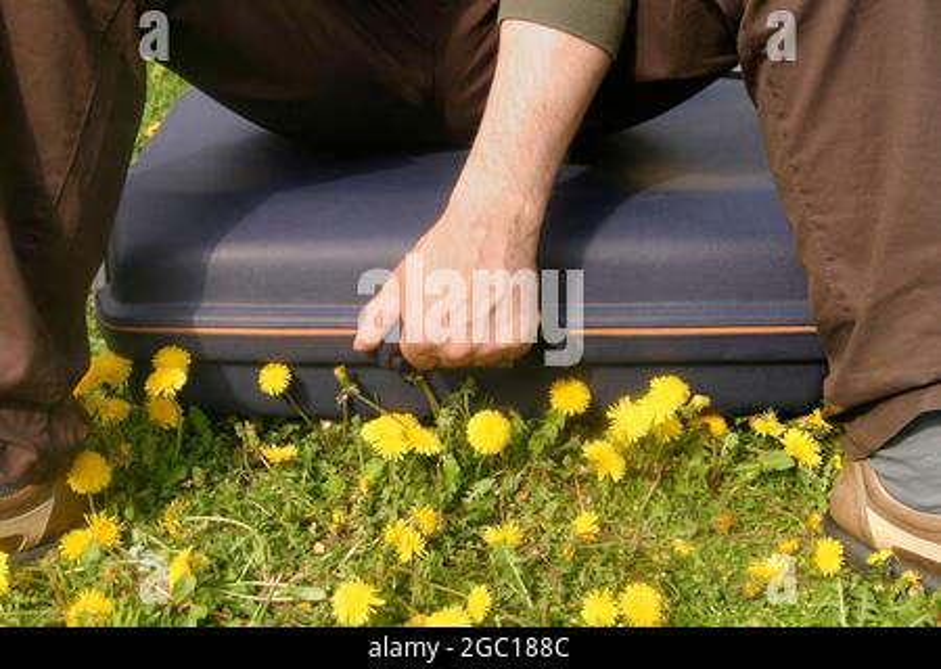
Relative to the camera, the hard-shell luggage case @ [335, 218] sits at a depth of 54.1 inches.
